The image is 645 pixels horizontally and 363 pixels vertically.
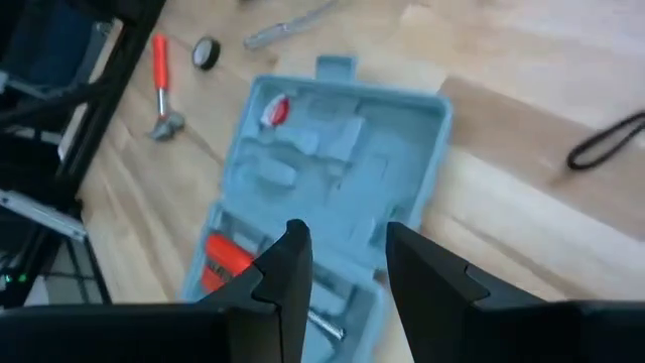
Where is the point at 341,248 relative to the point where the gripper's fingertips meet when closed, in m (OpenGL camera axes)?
(0.004, -0.031, -0.133)

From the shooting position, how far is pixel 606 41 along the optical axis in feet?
0.619

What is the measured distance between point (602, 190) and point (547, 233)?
0.036 m

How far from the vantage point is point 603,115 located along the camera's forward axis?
7.20 inches

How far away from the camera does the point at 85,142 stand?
589mm

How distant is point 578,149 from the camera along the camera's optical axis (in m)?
0.186

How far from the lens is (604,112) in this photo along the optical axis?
183 millimetres

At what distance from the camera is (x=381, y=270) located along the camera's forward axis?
224mm

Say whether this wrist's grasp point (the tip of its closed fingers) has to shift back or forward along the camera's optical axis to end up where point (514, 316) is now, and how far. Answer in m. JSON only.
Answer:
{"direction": "back", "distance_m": 0.062}

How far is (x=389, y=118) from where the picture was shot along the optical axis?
25.0cm

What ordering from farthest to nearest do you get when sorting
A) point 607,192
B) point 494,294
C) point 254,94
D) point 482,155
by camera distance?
1. point 254,94
2. point 482,155
3. point 607,192
4. point 494,294

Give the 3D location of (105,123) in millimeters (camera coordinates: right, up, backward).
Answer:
(-392, 107, -587)

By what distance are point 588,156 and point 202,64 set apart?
16.23 inches

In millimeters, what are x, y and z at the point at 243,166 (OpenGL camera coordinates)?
(-78, 15, -327)

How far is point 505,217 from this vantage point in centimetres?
20.2

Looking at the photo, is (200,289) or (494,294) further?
(200,289)

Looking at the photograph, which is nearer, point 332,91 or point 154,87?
point 332,91

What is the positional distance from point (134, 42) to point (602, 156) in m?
0.643

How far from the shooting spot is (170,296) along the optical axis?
0.384 m

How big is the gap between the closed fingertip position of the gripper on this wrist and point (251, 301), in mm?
57

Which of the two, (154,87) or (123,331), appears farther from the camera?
(154,87)

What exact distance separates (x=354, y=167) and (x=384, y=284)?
0.296ft

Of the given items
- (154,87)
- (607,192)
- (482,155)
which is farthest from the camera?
(154,87)

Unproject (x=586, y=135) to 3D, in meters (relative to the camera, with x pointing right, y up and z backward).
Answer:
(0.152, 0.027, -0.186)

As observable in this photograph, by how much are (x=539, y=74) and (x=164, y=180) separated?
428 millimetres

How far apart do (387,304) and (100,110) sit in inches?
23.57

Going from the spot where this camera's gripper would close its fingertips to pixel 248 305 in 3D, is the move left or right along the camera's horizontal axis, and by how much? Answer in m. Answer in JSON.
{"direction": "left", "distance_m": 0.023}
